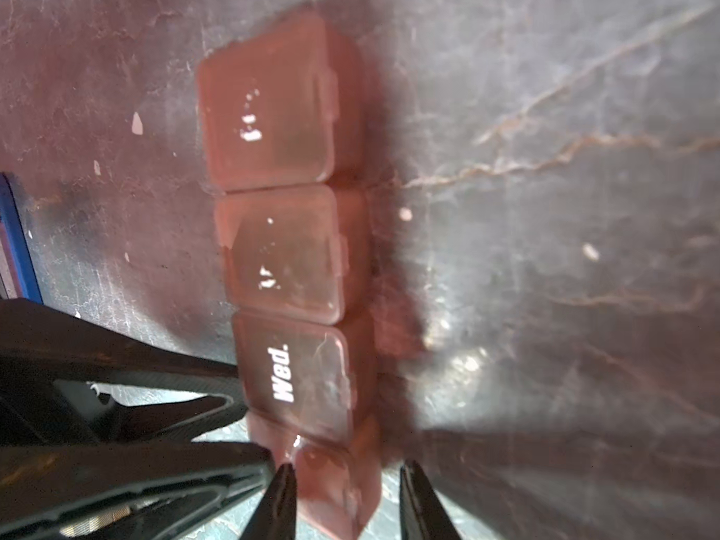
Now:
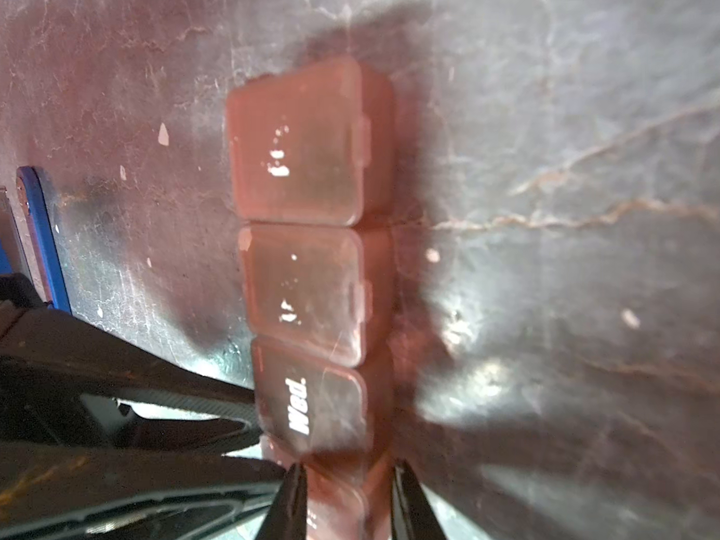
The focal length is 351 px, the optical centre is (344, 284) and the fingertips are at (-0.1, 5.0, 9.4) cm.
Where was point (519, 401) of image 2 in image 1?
[494, 348]
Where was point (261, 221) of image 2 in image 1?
[236, 190]
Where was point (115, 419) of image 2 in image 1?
[95, 408]
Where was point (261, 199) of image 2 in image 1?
[235, 166]
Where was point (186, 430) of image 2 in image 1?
[168, 414]
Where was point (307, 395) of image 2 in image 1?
[289, 361]
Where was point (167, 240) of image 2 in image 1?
[144, 231]
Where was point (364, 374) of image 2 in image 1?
[344, 331]
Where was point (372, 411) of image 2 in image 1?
[355, 369]
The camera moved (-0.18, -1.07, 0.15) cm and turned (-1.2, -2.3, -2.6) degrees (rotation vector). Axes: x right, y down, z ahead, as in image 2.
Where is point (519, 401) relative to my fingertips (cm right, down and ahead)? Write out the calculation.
Match in image 1: (494, 348)
Lens distortion: small
With the camera's turn undone = (494, 348) rotated by (1.2, 2.3, 2.6) degrees = (507, 349)
Disparity in y = 349 - 401 = -52 px
Pixels from centre = 349 - 284 = 65 px
Depth = (focal length × move down - pixels from centre × move ahead) / disparity = (351 × (-1.07) - 65 × 0.15) / (-52) = (-375.57 - 9.75) / (-52) = -385.32 / (-52) = 7.4 cm
Right of the camera ≈ 3.7 cm
Down from the camera ≈ 2.3 cm
From the fingertips = (right, down, depth) - fingertips = (3.7, 2.3, 7.4) - (-0.1, 5.0, 9.4) = (3.8, -2.7, -2.0) cm
Between the fingers? no
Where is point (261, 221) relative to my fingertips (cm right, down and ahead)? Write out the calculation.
Match in image 1: (236, 190)
Lens distortion: small
With the camera's turn undone = (236, 190) rotated by (1.2, 2.3, 2.6) degrees = (255, 179)
Disparity in y = 179 - 221 = -42 px
Pixels from centre = 179 - 284 = -105 px
Depth = (focal length × move down - pixels from centre × move ahead) / disparity = (351 × (-1.07) - (-105) × 0.15) / (-42) = (-375.57 - (-15.75)) / (-42) = -359.82 / (-42) = 8.6 cm
Right of the camera = (x - centre x) × depth / focal length = (261 - 344) × 8.6 / 351 = -2.0 cm
Down from the camera = (y - centre y) × depth / focal length = (221 - 284) × 8.6 / 351 = -1.5 cm
From the fingertips = (right, down, depth) - fingertips = (-2.0, -1.5, 8.6) - (-0.1, 5.0, 9.4) = (-1.9, -6.5, -0.8) cm
Between the fingers? no
